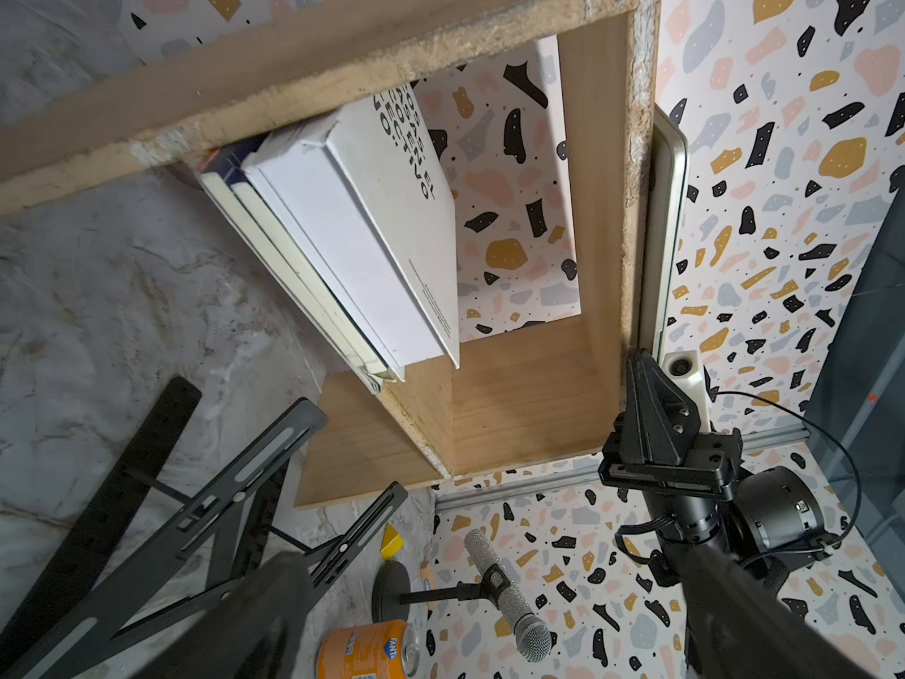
camera-to-black folding stand at 68,628 distance (mm) ... 198
left/right shift for the black folding stand at 68,628 (mm) ... 226 left
vertical aim offset for the black folding stand at 68,628, gripper frame (mm) ... 120 down
